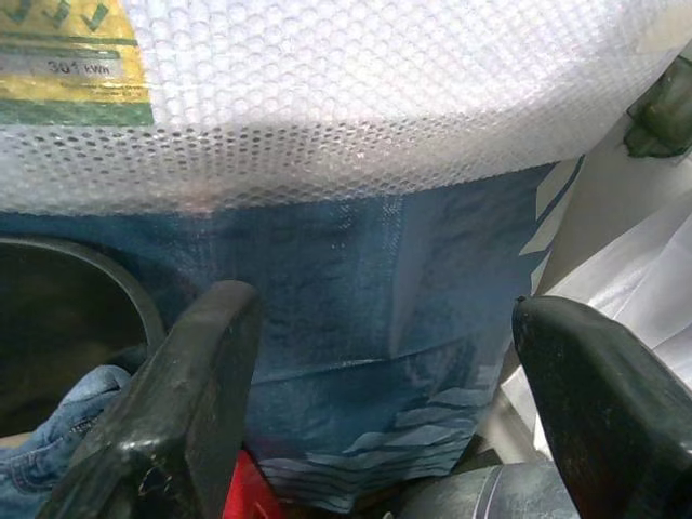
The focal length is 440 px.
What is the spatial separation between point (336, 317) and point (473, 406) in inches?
13.22

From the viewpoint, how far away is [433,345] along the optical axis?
51.4 cm

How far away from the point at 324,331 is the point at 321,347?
2.3 centimetres

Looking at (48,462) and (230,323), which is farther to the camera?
(48,462)

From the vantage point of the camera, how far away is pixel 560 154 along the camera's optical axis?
402 mm

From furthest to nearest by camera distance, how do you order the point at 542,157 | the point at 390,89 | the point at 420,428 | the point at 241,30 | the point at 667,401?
the point at 420,428 → the point at 542,157 → the point at 390,89 → the point at 241,30 → the point at 667,401

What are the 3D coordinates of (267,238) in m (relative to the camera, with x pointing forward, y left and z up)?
(0.348, 0.064, 0.014)

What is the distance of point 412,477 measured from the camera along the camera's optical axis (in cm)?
76.5

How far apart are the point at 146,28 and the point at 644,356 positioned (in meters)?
0.227

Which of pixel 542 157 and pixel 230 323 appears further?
pixel 542 157

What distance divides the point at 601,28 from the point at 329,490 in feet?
2.287

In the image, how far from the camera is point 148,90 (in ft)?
0.724

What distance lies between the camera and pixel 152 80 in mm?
218

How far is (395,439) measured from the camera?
2.080ft

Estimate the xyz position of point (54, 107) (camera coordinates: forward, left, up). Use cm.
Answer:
(21.4, 14.5, 7.3)

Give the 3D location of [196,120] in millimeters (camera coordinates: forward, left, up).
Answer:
(241, 84, 75)

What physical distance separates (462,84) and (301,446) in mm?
471

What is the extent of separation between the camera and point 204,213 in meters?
0.300

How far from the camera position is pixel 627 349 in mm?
70

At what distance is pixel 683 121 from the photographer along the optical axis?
0.469m

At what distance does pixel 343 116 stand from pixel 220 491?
24.2 cm

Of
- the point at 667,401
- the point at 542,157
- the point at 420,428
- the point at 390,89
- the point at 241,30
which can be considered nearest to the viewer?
the point at 667,401

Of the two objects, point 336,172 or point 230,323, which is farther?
point 336,172
